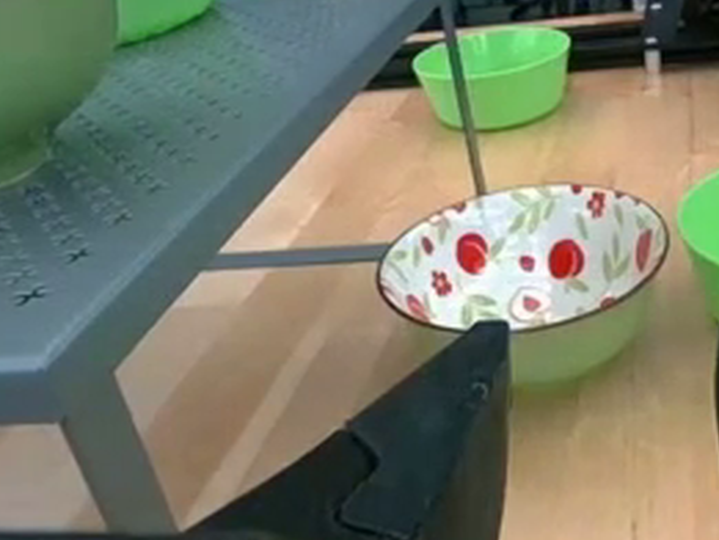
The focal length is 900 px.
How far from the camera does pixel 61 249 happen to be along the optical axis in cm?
20.9

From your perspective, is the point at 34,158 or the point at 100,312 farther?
the point at 34,158

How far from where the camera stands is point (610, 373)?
37.2cm

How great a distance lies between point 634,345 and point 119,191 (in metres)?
0.240

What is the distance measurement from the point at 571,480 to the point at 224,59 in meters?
0.202

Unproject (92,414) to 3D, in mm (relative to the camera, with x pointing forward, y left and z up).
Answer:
(173, 46, -25)

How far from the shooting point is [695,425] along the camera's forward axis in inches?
13.04

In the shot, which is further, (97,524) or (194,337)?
(194,337)

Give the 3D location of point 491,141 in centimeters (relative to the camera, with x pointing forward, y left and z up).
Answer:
(63.3, -9.6, 9.2)

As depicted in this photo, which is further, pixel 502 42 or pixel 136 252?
pixel 502 42

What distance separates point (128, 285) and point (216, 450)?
225 millimetres

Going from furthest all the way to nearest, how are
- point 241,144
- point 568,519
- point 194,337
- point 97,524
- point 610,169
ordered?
point 610,169 > point 194,337 > point 97,524 > point 568,519 > point 241,144

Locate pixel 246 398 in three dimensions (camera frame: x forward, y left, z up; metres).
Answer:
(0.429, 0.049, -0.058)

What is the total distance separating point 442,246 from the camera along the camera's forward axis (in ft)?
1.357

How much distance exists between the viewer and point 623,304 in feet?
1.041

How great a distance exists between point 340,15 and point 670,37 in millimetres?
421

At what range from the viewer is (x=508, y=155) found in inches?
23.64

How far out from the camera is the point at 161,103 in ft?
0.997

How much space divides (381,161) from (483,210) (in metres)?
0.236

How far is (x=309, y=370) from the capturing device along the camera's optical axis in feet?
1.423

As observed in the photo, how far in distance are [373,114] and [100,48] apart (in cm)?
50.1

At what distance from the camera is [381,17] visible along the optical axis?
350 mm

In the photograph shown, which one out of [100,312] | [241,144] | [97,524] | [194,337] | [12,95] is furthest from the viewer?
[194,337]
